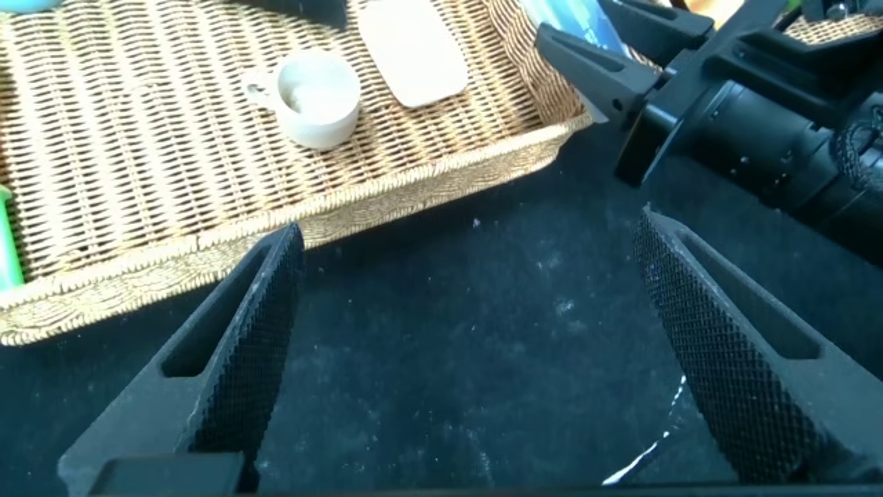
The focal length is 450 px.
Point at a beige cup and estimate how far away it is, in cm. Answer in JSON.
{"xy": [311, 90], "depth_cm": 30.0}
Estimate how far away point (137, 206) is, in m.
0.27
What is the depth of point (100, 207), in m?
0.27
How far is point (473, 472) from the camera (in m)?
0.28
